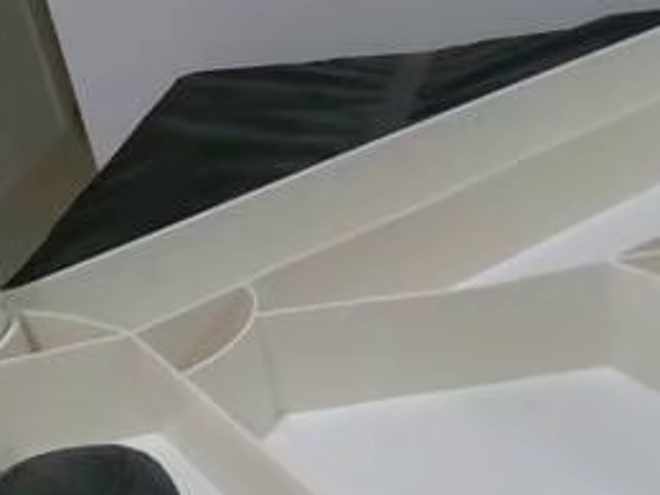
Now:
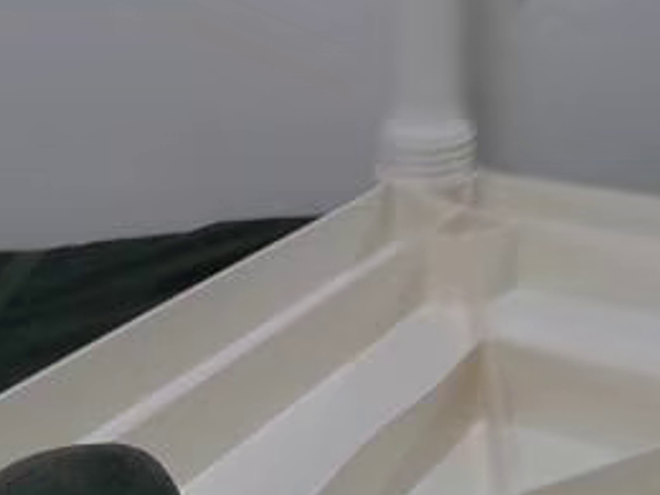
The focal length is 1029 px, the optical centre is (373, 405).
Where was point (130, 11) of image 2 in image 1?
out of view
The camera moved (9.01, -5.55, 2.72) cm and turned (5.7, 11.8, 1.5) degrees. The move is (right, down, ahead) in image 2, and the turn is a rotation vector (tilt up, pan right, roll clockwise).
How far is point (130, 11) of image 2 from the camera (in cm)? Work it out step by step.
Same point in image 1: out of view, so can't triangulate
Estimated depth ≈ 51.1 cm
